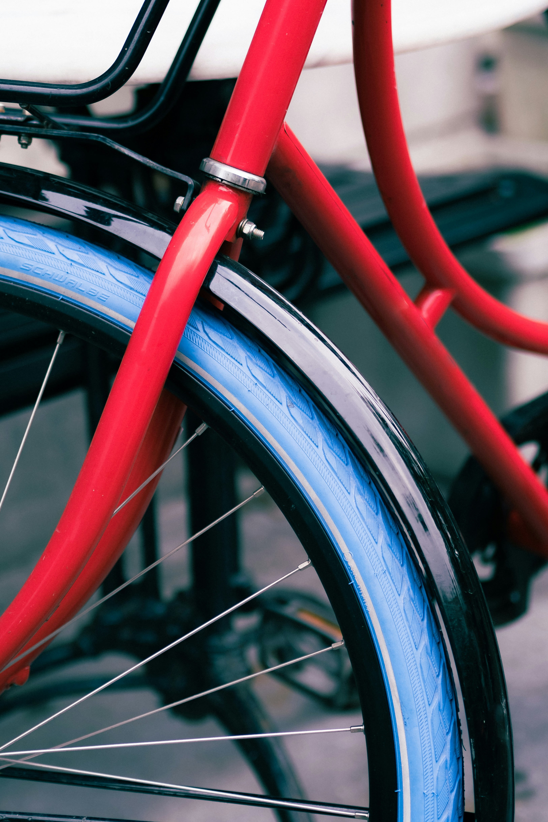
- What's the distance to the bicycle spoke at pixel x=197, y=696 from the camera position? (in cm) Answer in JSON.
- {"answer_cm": 73.7}
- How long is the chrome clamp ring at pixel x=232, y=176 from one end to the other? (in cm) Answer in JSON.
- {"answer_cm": 4.0}
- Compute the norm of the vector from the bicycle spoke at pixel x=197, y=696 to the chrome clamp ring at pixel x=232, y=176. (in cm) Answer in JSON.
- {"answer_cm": 32.4}
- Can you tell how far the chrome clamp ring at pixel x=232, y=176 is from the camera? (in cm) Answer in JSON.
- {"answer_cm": 66.5}
